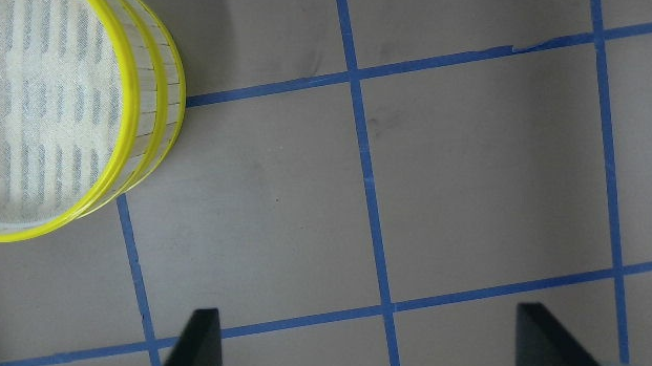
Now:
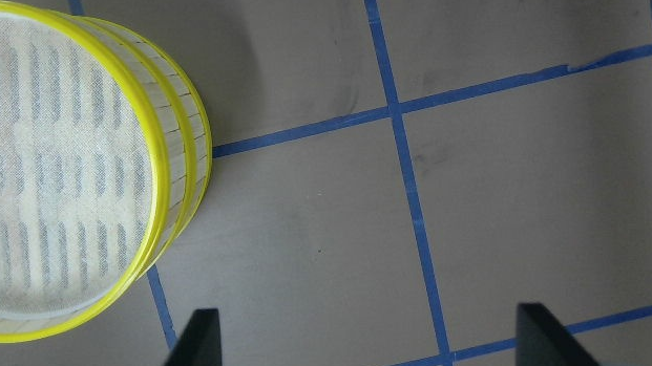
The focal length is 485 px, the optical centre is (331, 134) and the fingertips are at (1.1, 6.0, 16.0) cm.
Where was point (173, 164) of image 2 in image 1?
[143, 97]
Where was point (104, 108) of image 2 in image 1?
[87, 44]
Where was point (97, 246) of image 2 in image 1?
[71, 168]
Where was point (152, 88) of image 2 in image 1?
[131, 29]
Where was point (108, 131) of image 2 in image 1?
[89, 65]
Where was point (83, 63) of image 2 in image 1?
[72, 2]
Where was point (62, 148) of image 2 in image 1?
[47, 77]
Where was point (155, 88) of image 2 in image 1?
[134, 29]
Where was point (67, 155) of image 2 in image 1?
[51, 84]
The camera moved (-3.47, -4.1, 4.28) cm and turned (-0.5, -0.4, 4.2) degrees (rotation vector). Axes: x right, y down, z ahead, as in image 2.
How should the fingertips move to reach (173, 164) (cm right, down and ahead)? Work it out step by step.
Match in image 1: (143, 97)
Lens distortion: small
Without the rotation = (143, 97) rotated by (0.5, 0.4, -4.2) degrees = (144, 107)
Disparity in y = 107 - 164 = -57 px
Pixels from centre = 107 - 134 = -27 px
Depth = (focal length · move down - pixels from centre · move ahead) / disparity = (485 · (-4.1) - (-27) · 4.28) / (-57) = (-1988.5 - (-115.56)) / (-57) = -1872.94 / (-57) = 32.9 cm
Right of the camera = (x - centre x) · depth / focal length = (173 - 331) · 32.9 / 485 = -10.7 cm
Down from the camera = (y - centre y) · depth / focal length = (164 - 134) · 32.9 / 485 = 2.0 cm
Offset = (right, down, depth) - fingertips = (-10.7, 2.0, 32.9) - (1.1, 6.0, 16.0) = (-11.8, -4.0, 16.9) cm
Between the fingers? no
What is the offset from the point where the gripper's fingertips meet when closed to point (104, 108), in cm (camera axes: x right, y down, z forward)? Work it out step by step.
Match in image 1: (87, 44)
Lens distortion: small
Without the rotation = (87, 44) rotated by (0.5, 0.4, -4.2) degrees = (85, 58)
Disparity in y = 58 - 108 = -50 px
Pixels from centre = 58 - 134 = -76 px
Depth = (focal length · move down - pixels from centre · move ahead) / disparity = (485 · (-4.1) - (-76) · 4.28) / (-50) = (-1988.5 - (-325.28)) / (-50) = -1663.22 / (-50) = 33.3 cm
Right of the camera = (x - centre x) · depth / focal length = (104 - 331) · 33.3 / 485 = -15.6 cm
Down from the camera = (y - centre y) · depth / focal length = (108 - 134) · 33.3 / 485 = -1.8 cm
Offset = (right, down, depth) - fingertips = (-15.6, -1.8, 33.3) - (1.1, 6.0, 16.0) = (-16.7, -7.8, 17.3) cm
Between the fingers? no
